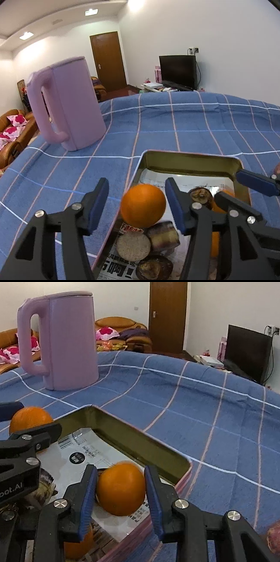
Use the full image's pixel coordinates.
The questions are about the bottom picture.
Depth of point <245, 321> from the viewer?
A. 154 centimetres
B. 82 centimetres
A. 154 centimetres
Estimate how far from the lens point <125, 477> is.
A. 17 centimetres
B. 10 centimetres
B. 10 centimetres
is point <2, 361> behind point <31, 486> depth-wise
A. No
B. Yes
B. Yes
depth from camera for point <199, 301>
A. 141 centimetres
B. 284 centimetres
B. 284 centimetres
Can you tell how far point <230, 443> is from the camera?
A. 51 centimetres
B. 24 centimetres
C. 12 centimetres
D. 108 centimetres
B. 24 centimetres
For this image, determine the depth of point <113, 471>.
A. 11 centimetres
B. 15 centimetres
A. 11 centimetres
